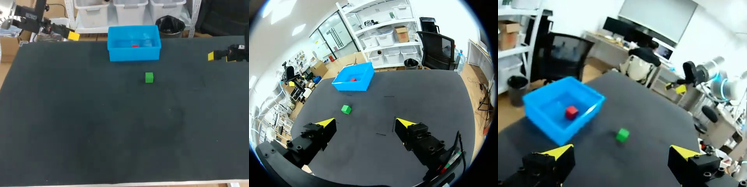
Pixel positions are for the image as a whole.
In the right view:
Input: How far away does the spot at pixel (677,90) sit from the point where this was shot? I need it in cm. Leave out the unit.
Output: 48.4
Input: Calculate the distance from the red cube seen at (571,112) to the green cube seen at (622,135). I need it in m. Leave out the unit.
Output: 0.177
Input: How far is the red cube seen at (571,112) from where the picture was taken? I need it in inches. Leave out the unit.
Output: 14.9
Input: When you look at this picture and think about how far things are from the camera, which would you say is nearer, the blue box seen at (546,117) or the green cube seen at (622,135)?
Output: blue box
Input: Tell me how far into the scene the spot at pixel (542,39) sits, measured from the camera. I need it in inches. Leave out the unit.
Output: 48.4
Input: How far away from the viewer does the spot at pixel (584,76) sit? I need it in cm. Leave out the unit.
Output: 230.7
